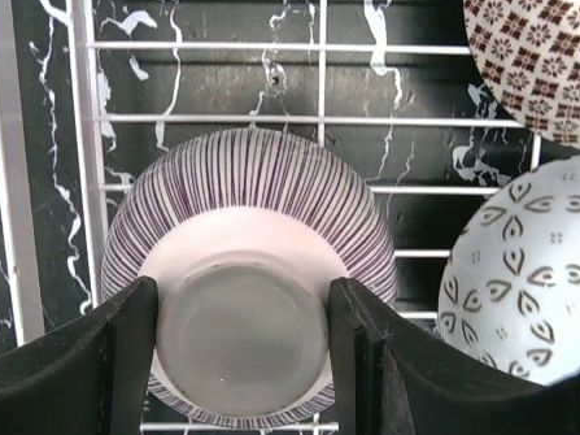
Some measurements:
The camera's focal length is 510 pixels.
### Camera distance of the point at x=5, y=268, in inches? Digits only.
9.7

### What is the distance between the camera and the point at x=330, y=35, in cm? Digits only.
23.0

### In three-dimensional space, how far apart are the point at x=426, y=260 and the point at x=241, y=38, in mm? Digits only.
136

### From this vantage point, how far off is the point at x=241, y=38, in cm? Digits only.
22.8

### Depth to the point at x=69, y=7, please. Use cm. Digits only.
21.8

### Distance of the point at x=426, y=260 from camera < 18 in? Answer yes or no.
yes

